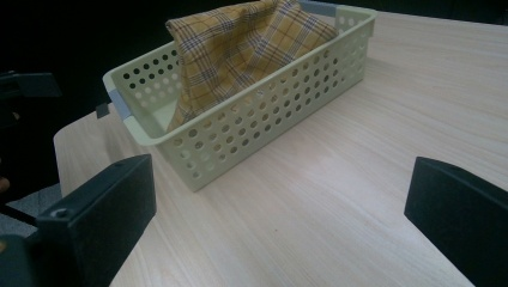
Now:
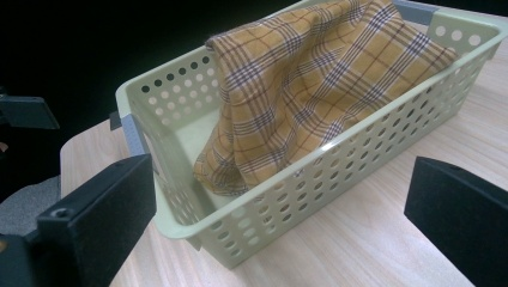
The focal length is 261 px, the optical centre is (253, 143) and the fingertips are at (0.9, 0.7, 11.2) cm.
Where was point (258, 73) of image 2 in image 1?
[201, 42]
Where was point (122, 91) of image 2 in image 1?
[108, 76]
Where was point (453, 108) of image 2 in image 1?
[356, 74]
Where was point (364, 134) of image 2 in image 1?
[280, 84]
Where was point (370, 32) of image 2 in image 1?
[280, 17]
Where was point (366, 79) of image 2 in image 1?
[280, 49]
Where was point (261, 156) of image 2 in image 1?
[210, 102]
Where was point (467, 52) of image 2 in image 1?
[348, 29]
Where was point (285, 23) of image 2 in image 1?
[222, 13]
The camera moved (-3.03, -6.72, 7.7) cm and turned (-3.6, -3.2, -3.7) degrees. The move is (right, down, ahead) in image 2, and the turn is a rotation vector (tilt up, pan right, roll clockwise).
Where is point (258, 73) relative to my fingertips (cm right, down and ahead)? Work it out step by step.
In image 1: (201, 42)
Lens distortion: small
With the camera's turn undone = (201, 42) rotated by (3.6, 3.2, 3.7) degrees = (222, 21)
Parallax in y = 21 - 73 = -52 px
Pixels from centre = 21 - 143 = -122 px
Depth = (focal length × move down - pixels from centre × move ahead) / parallax = (261 × (-6.72) - (-122) × 7.7) / (-52) = (-1753.92 - (-939.4)) / (-52) = -814.52 / (-52) = 15.7 cm
Right of the camera = (x - centre x) × depth / focal length = (258 - 253) × 15.7 / 261 = 0.3 cm
Down from the camera = (y - centre y) × depth / focal length = (73 - 143) × 15.7 / 261 = -4.2 cm
From the fingertips = (right, down, depth) - fingertips = (0.3, -4.2, 15.7) - (0.9, 0.7, 11.2) = (-0.6, -4.9, 4.5) cm
Between the fingers? no
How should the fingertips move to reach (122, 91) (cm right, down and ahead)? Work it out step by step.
In image 1: (108, 76)
Lens distortion: small
With the camera's turn undone = (108, 76) rotated by (3.6, 3.2, 3.7) degrees = (129, 52)
Parallax in y = 52 - 91 = -39 px
Pixels from centre = 52 - 143 = -91 px
Depth = (focal length × move down - pixels from centre × move ahead) / parallax = (261 × (-6.72) - (-91) × 7.7) / (-39) = (-1753.92 - (-700.7)) / (-39) = -1053.22 / (-39) = 27.0 cm
Right of the camera = (x - centre x) × depth / focal length = (122 - 253) × 27.0 / 261 = -13.6 cm
Down from the camera = (y - centre y) × depth / focal length = (91 - 143) × 27.0 / 261 = -5.4 cm
From the fingertips = (right, down, depth) - fingertips = (-13.6, -5.4, 27.0) - (0.9, 0.7, 11.2) = (-14.5, -6.1, 15.8) cm
Between the fingers? no
